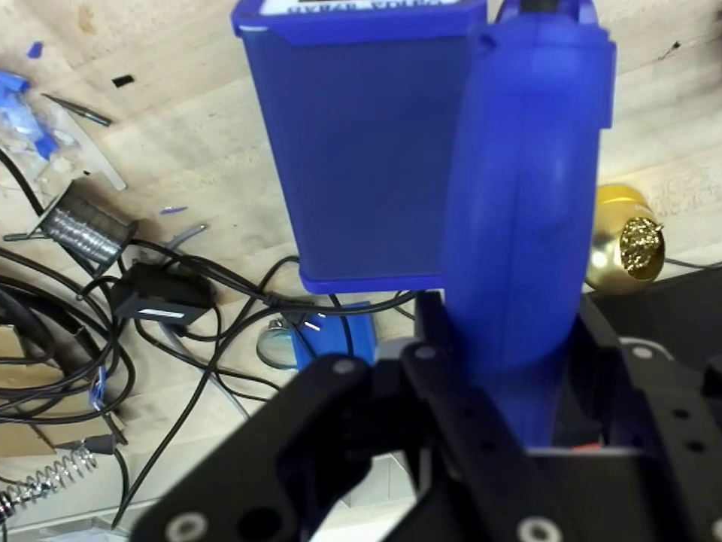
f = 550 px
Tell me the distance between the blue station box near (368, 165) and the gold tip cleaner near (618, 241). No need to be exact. Roughly 9 in
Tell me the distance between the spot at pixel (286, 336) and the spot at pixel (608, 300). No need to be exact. Roughly 12 in
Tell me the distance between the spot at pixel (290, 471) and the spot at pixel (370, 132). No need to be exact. Roughly 7 in
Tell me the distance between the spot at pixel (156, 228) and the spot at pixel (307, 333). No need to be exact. Roughly 7 in
